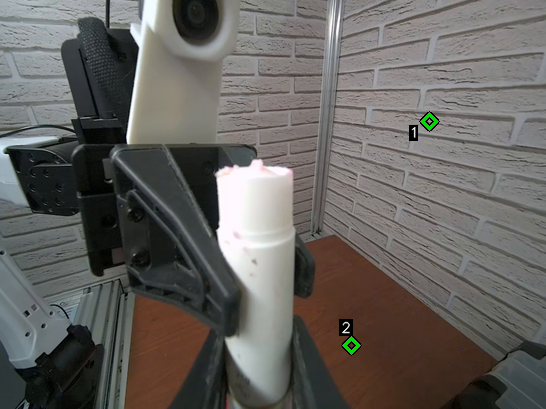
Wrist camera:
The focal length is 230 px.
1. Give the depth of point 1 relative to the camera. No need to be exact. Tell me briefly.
Roughly 22 inches from the viewpoint.
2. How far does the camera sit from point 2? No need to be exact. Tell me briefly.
About 21 inches from the camera.
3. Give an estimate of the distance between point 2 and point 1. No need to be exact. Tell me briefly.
Roughly 20 inches.
